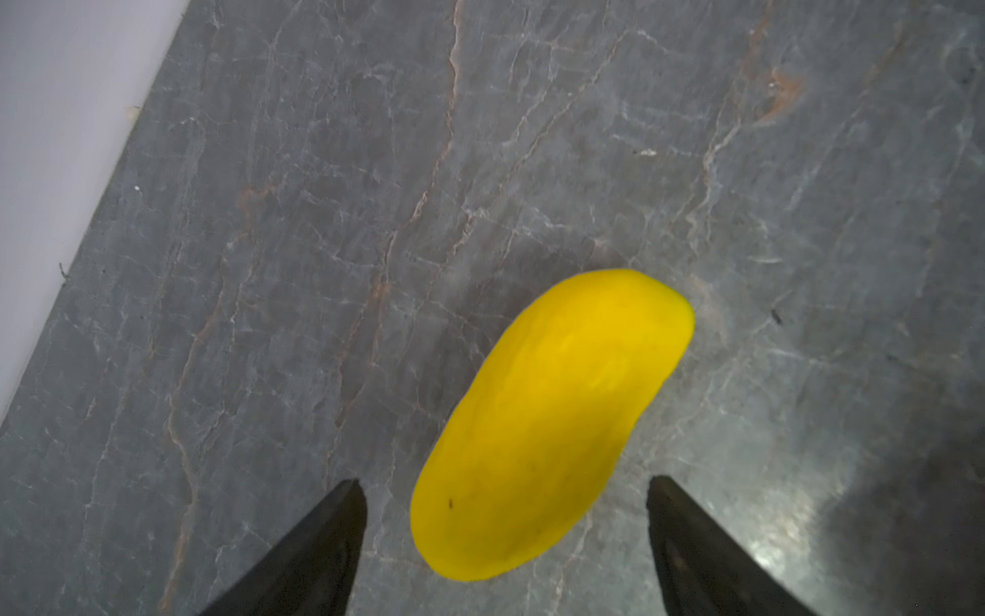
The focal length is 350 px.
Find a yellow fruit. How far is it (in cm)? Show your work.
Location: (579, 364)
Edge pixels: (473, 382), (614, 466)
Apparent size = √((614 - 473)² + (466 - 382)²) = 164 px
True size ≈ 5.2 cm
Depth = focal length · true size / apparent size = 350 · 5.2 / 164 = 11.1 cm
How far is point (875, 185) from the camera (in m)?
0.120
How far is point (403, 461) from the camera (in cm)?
16.8
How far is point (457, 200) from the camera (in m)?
0.161
